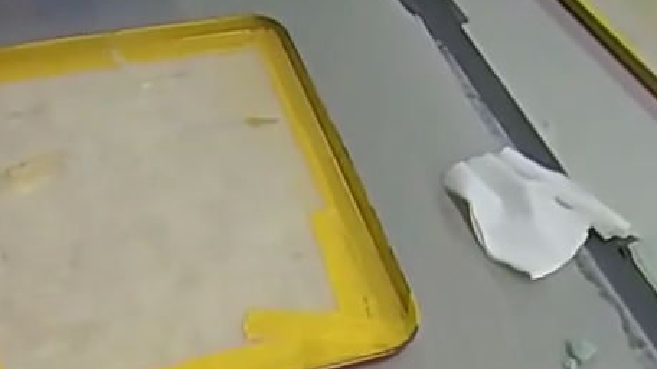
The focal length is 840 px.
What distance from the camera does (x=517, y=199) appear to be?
1.499 ft

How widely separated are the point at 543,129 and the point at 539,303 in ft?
0.415

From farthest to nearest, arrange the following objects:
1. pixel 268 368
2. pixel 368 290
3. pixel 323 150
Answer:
pixel 323 150
pixel 368 290
pixel 268 368

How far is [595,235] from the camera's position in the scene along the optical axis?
0.458 meters

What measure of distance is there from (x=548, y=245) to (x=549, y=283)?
0.022 m

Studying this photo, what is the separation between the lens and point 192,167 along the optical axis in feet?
1.491

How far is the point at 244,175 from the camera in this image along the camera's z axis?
0.458m

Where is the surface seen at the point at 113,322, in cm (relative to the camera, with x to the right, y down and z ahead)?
(-10.1, 6.4, 38.5)

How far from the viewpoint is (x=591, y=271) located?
445 millimetres

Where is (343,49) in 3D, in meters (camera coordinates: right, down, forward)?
(0.011, -0.103, 0.652)

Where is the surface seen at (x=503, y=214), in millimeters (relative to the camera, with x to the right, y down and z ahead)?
(90, 16, 451)

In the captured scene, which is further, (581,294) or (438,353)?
(581,294)

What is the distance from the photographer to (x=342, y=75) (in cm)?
63.9

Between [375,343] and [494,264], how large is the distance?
81 millimetres

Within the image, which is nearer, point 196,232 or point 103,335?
point 103,335

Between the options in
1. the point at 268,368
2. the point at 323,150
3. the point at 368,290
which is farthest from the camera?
the point at 323,150

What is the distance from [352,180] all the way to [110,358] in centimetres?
16.0

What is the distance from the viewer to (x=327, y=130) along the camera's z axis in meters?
0.478

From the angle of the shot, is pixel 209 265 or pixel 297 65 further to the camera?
pixel 297 65

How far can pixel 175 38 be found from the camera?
51.7 cm

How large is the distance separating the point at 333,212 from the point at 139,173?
0.352ft

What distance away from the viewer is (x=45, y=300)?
386 millimetres

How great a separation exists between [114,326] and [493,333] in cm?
17.7
